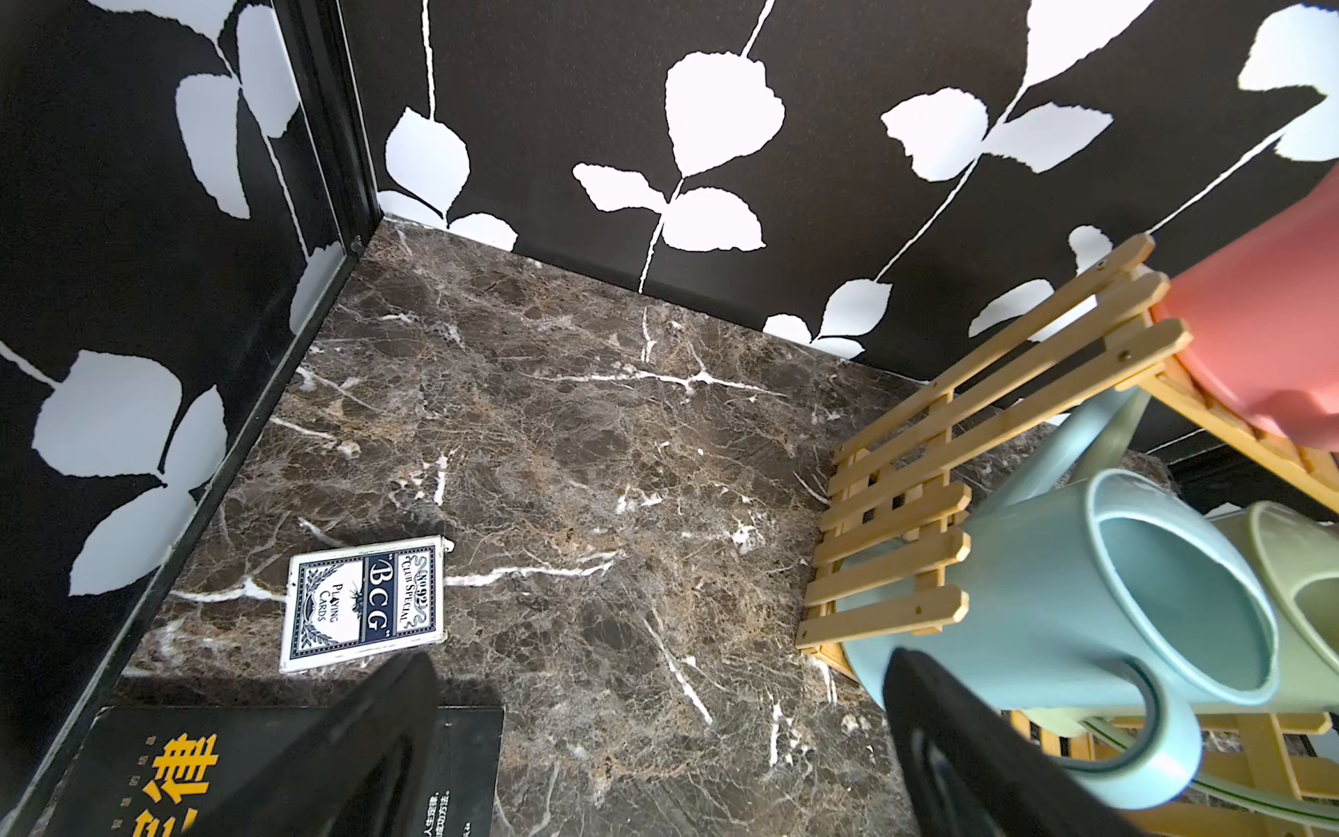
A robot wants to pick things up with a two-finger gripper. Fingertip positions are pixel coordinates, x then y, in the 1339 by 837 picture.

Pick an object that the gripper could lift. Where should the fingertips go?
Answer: [[369, 678], [375, 536]]

